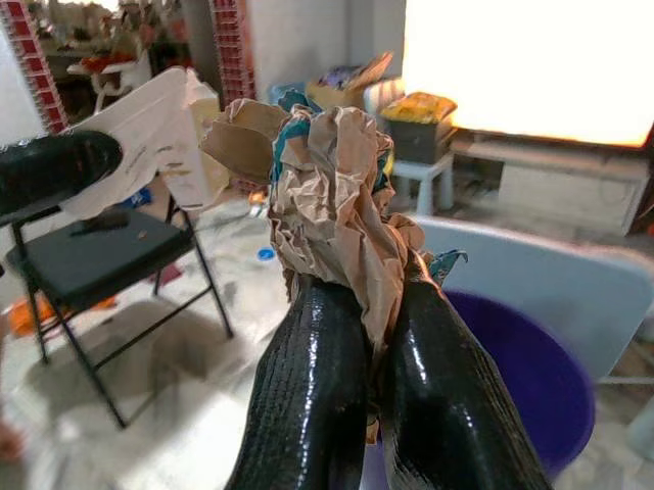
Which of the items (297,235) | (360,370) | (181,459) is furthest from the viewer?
(181,459)

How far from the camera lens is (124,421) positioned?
107.0 cm

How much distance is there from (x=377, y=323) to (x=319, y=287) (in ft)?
0.040

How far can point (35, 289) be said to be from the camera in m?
0.940

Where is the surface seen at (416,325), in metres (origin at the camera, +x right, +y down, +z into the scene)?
(0.014, 0.013, 0.063)

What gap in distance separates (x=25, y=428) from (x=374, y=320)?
4.535 feet

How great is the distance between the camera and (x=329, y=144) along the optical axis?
8.5cm

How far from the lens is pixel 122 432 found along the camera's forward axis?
105.9 cm

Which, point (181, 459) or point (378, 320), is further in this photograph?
point (181, 459)

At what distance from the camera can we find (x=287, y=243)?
0.084 metres

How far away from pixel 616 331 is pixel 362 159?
0.643m

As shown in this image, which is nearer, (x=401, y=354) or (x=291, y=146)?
(x=401, y=354)

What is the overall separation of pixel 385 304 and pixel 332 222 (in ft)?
0.057

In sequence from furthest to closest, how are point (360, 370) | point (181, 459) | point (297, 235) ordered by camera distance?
1. point (181, 459)
2. point (297, 235)
3. point (360, 370)

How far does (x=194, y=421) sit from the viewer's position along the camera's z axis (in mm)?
1078

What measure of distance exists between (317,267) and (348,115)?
3.1cm

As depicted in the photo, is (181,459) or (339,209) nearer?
(339,209)

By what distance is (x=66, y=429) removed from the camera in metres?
1.079

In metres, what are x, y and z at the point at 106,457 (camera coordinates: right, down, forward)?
(-0.522, 0.533, 1.004)

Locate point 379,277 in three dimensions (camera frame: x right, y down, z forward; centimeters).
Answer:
(0.9, 0.6, 6.7)

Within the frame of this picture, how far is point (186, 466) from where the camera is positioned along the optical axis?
975 mm

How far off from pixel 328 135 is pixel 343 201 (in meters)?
0.016

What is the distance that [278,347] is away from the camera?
0.203 ft
